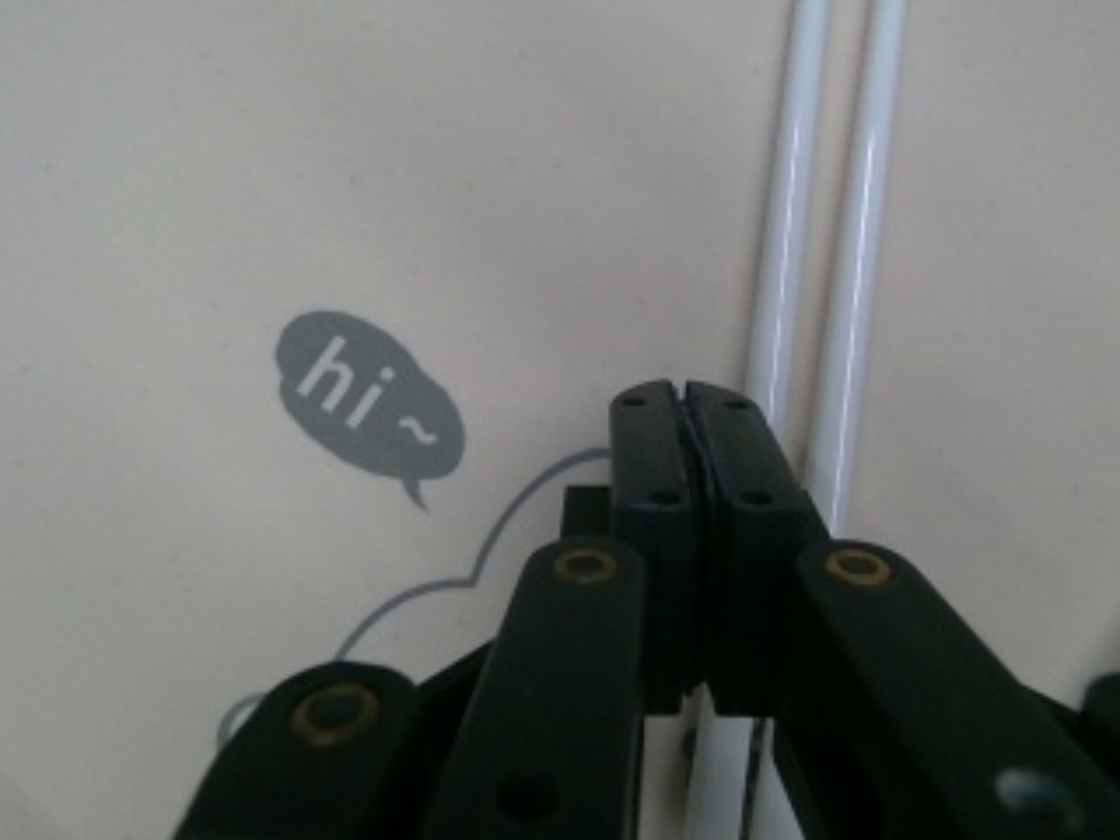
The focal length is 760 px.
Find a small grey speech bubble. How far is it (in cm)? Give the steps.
Pixel: (362, 397)
Edges: (280, 336), (457, 462)
Span in the image = √((457 - 280)² + (462 - 336)²) = 217 px
True span ≈ 3.2 cm
Depth = focal length × true span / span in the image = 760 × 3.2 / 217 = 11.2 cm
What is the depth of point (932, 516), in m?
0.113
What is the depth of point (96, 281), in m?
0.112
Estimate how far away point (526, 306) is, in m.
0.115
